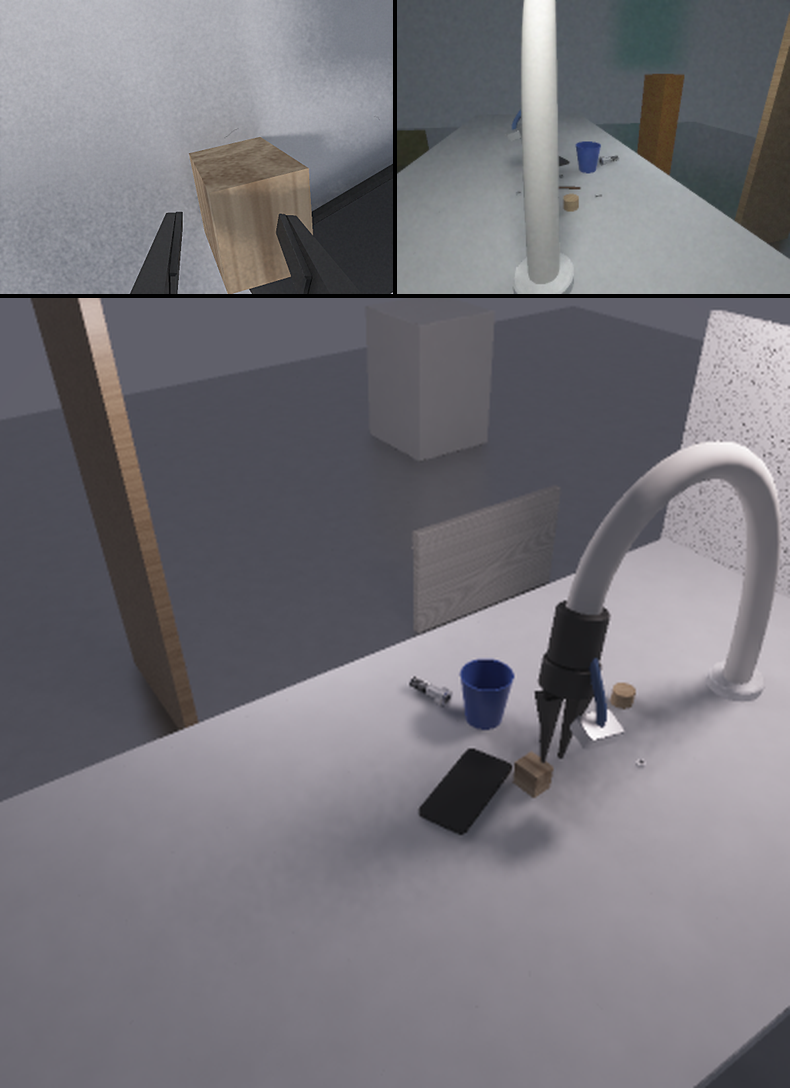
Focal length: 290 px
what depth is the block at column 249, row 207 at 9.9 cm
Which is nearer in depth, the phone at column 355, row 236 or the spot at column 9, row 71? the spot at column 9, row 71
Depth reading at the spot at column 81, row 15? 11.1 cm
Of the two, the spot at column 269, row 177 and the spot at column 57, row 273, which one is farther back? the spot at column 57, row 273
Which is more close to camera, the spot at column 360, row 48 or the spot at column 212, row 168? the spot at column 212, row 168
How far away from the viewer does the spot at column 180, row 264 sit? 15.1 cm
